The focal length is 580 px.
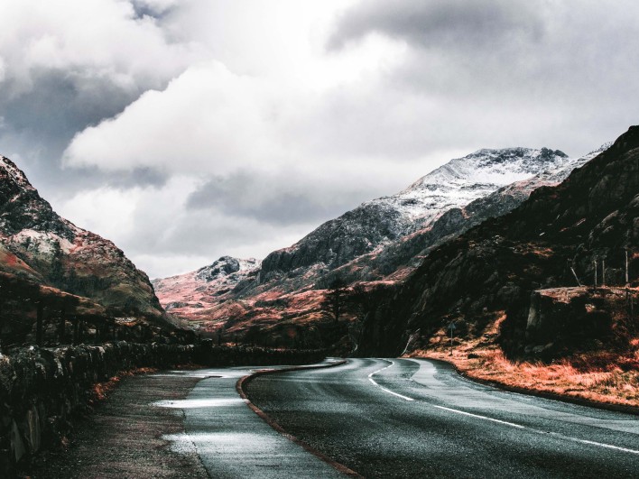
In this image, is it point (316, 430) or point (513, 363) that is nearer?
point (316, 430)

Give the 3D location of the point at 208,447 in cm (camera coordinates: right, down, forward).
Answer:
(-157, 294, 827)

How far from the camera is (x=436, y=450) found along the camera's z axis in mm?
8890

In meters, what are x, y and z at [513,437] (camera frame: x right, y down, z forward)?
(3.48, 3.55, 10.41)

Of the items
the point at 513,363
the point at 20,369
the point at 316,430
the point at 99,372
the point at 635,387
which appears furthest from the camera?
the point at 513,363

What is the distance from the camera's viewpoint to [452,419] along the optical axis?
12646mm

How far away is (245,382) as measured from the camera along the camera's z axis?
20.5 metres

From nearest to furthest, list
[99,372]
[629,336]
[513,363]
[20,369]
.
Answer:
[20,369] → [99,372] → [629,336] → [513,363]

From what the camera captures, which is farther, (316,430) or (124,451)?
(316,430)

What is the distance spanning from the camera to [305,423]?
11713 millimetres

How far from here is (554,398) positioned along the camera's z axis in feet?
61.1

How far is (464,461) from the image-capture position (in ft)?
26.6

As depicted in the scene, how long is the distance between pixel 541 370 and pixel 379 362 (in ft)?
75.0

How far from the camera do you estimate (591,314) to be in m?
31.5

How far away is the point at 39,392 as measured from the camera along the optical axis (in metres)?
7.52

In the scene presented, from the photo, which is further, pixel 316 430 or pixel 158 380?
pixel 158 380

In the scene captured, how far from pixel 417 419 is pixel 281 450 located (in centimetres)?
529

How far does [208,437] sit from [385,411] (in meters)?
5.91

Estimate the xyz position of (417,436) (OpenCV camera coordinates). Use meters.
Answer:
(1.73, 3.48, 10.29)

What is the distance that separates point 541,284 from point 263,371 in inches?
2077

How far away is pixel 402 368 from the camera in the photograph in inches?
1463

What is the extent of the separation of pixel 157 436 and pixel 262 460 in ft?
7.97

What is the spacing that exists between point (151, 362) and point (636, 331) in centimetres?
2351
